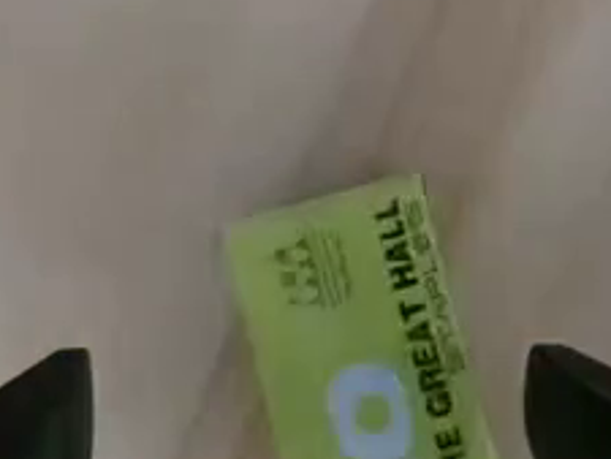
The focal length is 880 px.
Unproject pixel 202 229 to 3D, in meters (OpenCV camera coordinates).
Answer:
(-0.016, 0.000, 0.137)

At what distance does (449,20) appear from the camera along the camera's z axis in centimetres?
13.4

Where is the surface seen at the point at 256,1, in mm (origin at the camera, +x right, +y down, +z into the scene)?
(-8, -35, 138)

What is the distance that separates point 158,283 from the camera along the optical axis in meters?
0.138

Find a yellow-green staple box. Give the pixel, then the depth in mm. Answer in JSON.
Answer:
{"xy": [373, 384], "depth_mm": 118}

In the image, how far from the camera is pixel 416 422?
11.7 cm

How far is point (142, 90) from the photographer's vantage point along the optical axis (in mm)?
140

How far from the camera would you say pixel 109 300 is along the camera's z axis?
139mm

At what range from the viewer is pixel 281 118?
136 mm

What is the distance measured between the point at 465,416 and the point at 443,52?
0.053 m

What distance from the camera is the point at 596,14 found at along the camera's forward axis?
13.1 centimetres

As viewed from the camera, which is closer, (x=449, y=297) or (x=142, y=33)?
(x=449, y=297)

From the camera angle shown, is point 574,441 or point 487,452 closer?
point 574,441

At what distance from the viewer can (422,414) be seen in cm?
11.7

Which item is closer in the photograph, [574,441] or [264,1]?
[574,441]

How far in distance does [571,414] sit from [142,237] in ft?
0.234

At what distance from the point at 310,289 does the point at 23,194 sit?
5.3 centimetres
